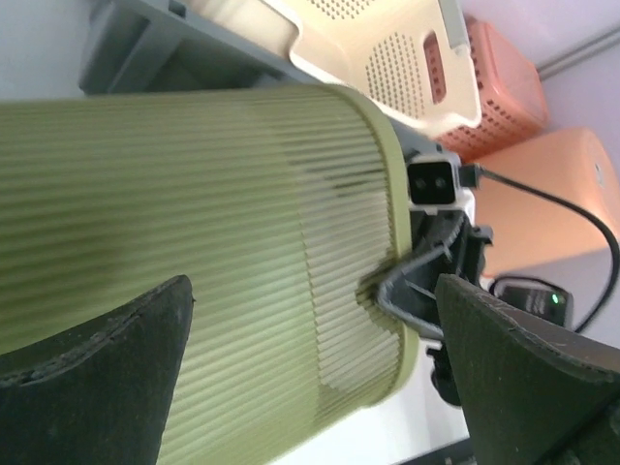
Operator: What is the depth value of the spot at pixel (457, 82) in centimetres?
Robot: 52.8
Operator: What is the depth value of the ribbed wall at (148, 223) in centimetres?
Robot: 17.7
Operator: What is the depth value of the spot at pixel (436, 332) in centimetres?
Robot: 27.9
